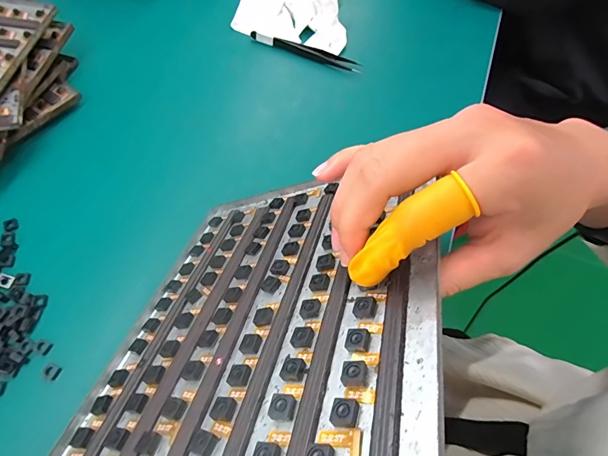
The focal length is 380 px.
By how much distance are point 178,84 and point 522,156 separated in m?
0.34

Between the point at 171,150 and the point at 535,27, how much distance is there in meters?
0.56

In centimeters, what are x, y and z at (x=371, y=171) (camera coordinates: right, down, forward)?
(2.7, -2.2, 15.3)

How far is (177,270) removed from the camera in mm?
269

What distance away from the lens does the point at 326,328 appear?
16.8 cm

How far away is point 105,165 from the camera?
34.1 cm

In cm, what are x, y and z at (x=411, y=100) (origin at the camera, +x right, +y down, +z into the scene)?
(10.8, -12.8, 38.4)

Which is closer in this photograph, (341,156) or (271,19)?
(341,156)

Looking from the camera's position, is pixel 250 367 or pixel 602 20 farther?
pixel 602 20

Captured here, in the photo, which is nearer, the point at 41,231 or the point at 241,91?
the point at 41,231

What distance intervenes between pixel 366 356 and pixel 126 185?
0.911 feet

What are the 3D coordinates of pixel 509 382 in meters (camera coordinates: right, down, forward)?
(0.170, 0.128, 0.316)

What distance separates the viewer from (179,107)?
368 millimetres

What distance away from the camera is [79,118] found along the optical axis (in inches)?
14.06

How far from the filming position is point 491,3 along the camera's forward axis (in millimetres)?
484

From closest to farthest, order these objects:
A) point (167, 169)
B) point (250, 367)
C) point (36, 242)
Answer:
1. point (250, 367)
2. point (36, 242)
3. point (167, 169)

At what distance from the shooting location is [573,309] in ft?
1.65

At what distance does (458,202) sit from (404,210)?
1.9 cm

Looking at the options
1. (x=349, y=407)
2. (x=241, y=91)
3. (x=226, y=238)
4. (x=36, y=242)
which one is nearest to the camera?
(x=349, y=407)

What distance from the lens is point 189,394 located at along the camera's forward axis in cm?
17.5

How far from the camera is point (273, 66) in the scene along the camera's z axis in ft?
1.33

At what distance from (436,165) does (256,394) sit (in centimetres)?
11.8

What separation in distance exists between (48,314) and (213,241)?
13.7cm
